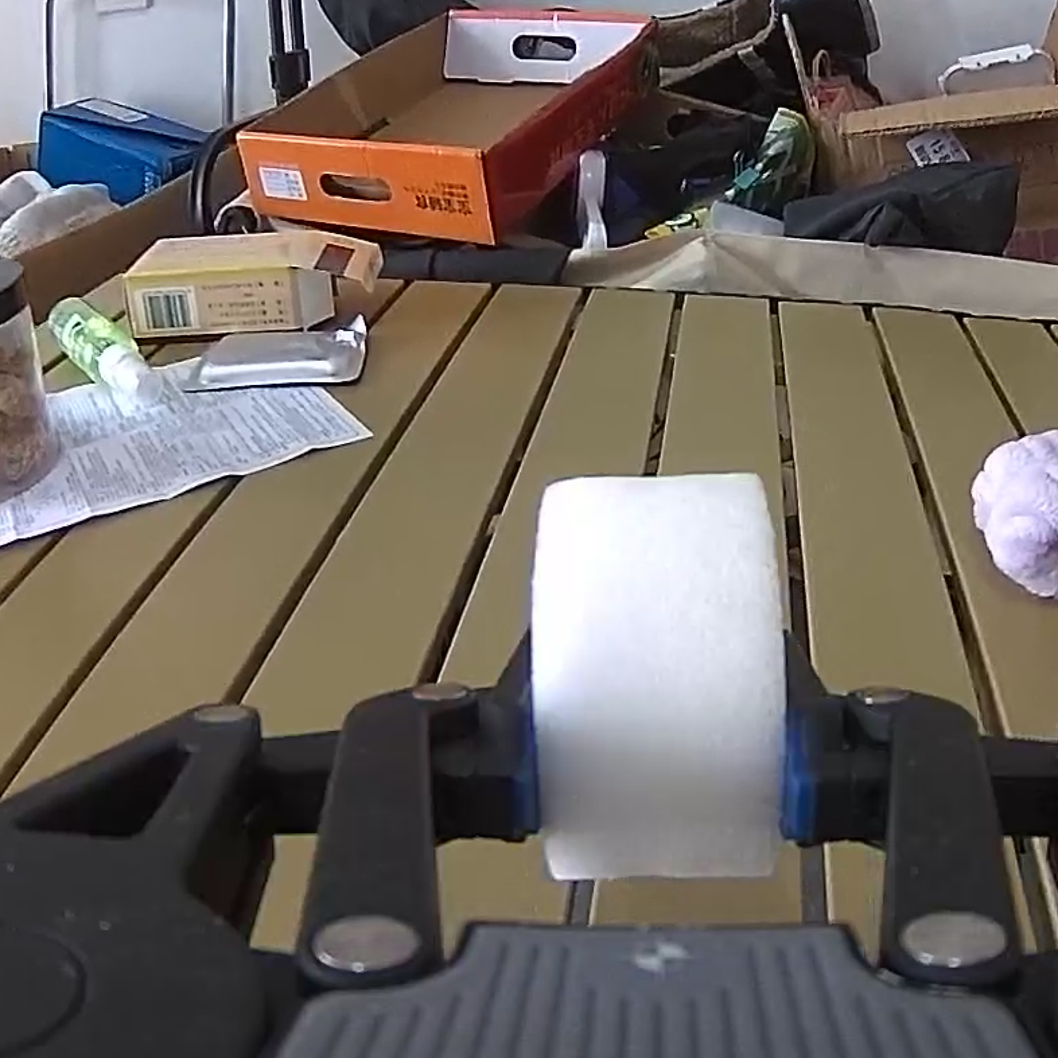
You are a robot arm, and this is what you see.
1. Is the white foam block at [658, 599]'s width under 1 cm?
No
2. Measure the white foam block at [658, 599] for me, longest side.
My estimate is 5 cm.
